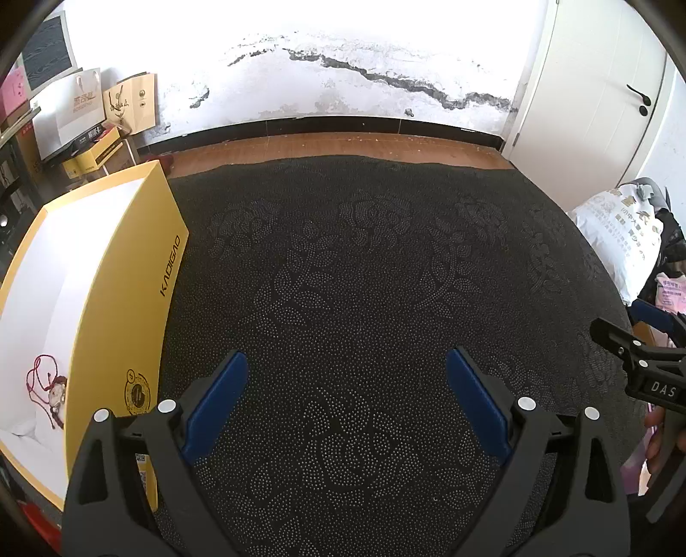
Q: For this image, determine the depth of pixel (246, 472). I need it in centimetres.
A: approximately 14.8 cm
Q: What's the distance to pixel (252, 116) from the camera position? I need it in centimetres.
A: approximately 120.8 cm
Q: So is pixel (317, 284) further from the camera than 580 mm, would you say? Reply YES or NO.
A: NO
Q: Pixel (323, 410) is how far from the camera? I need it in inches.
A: approximately 7.2 in
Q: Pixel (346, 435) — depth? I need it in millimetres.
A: approximately 173 mm
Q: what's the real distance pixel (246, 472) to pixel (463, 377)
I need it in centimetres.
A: approximately 17.2 cm
